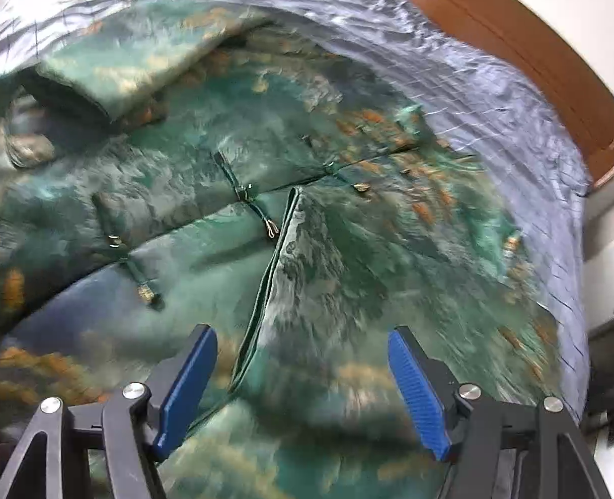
**Quick one: depth of the jacket at pixel (217, 210), in mm? A rough figure will do.**
Looks like 210 mm.

**What depth would a depth sensor at the camera report for the point at (432, 169), in mm? A rough figure will do.**
Around 380 mm.

**By what amount is the point at (274, 69) deeper than the point at (122, 482), in mm? A rough figure will do.**
Estimated 307 mm.

